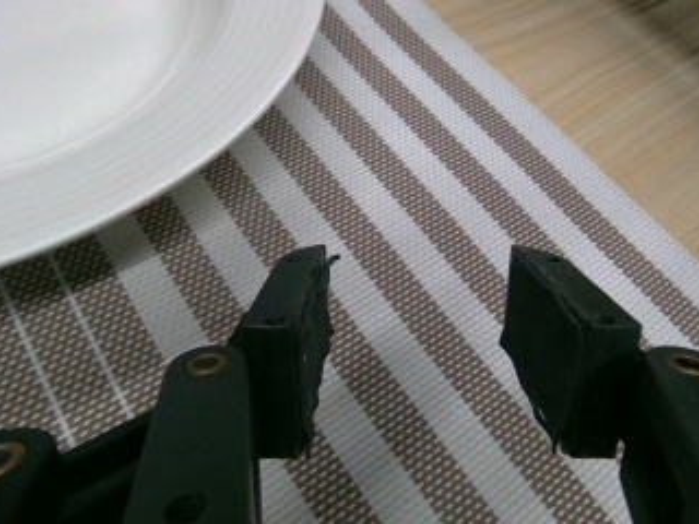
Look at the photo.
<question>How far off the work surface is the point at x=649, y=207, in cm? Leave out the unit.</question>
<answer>0.0</answer>
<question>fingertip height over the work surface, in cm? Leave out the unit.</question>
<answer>2.0</answer>
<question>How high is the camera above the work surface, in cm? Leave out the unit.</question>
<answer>12.0</answer>
